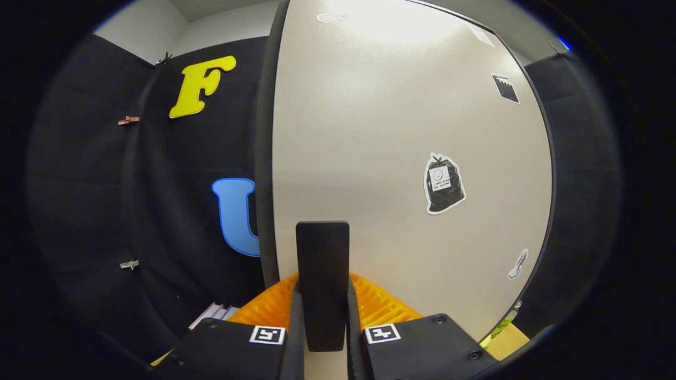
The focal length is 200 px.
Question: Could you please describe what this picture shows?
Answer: The picture shows a gripper with black, tag-marked parts and orange fingers at a black upright bar, in front of a large pale panel with several stickers, with a yellow letter F and a blue letter-like shape on black cloth to the left.

Question: How far does the spot near column 395, row 141 lie from the point of view of this shot?
Answer: 0.153 meters.

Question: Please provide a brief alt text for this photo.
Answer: A wide-angle view of a gripper in front of a pale panel with stickers, beside a black backdrop bearing colourful letters.

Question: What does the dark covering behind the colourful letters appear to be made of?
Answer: It appears to be made of black cloth.

Question: When you look at this picture and think about how far things are from the camera, which would you say is nearer, the surface at column 242, row 210 or the surface at column 432, row 163?
Answer: The surface at column 432, row 163.

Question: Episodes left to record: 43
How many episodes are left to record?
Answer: 43 episodes

Question: how far away is the black cloth wall near column 189, row 204 from the camera in this shot
Answer: 0.586 meters.

Question: Range to the black upright bar handle near column 322, row 248?
Answer: 0.117 meters.

